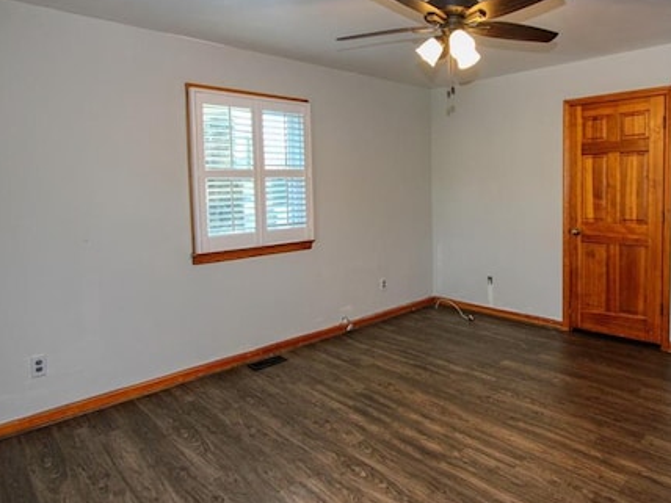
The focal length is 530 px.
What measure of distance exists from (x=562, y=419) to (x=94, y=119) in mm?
3447

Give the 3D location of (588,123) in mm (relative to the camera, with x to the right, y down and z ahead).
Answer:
(2239, -1138, 4425)

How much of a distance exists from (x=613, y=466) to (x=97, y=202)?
3.40m

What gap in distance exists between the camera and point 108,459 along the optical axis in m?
2.97

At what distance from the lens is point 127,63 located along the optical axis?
145 inches

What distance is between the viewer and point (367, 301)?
17.4 feet

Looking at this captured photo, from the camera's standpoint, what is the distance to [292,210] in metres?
4.58

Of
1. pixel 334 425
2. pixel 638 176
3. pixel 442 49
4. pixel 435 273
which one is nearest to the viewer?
pixel 442 49

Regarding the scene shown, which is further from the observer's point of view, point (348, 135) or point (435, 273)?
point (435, 273)

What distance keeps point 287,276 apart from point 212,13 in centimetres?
215

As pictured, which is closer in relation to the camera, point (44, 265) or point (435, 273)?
point (44, 265)

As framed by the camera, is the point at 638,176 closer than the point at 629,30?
No

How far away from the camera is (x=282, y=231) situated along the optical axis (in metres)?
4.52

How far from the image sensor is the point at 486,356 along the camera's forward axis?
4202 millimetres

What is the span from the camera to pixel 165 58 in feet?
12.6

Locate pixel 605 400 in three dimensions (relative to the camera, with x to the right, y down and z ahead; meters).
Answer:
(1.75, 0.97, 3.23)

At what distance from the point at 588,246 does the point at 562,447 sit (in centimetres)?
239

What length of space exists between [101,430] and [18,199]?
56.4 inches

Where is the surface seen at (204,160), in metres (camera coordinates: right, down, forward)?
(-0.94, -0.67, 4.02)

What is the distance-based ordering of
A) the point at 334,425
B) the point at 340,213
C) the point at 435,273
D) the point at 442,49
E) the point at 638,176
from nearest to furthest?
1. the point at 442,49
2. the point at 334,425
3. the point at 638,176
4. the point at 340,213
5. the point at 435,273

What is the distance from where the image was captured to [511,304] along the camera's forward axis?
521 centimetres

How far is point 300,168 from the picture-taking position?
461cm

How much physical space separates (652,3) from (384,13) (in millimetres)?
1618
